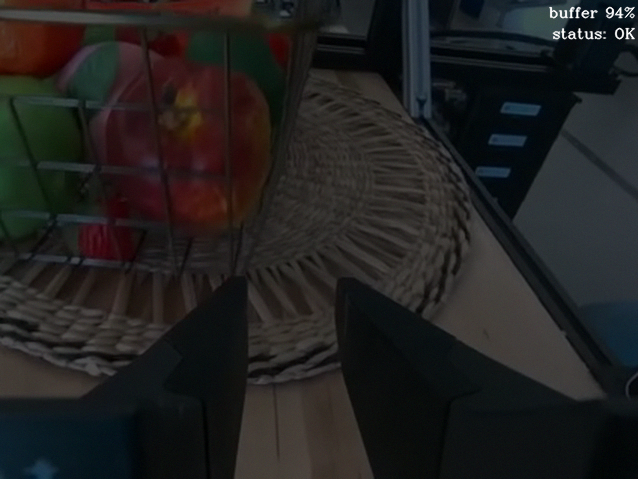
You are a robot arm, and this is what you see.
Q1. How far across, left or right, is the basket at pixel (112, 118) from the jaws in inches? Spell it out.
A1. Left three inches

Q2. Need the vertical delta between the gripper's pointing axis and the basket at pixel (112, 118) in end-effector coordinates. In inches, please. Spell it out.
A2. Up one inch

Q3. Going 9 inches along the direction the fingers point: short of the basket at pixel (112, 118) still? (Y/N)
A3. N

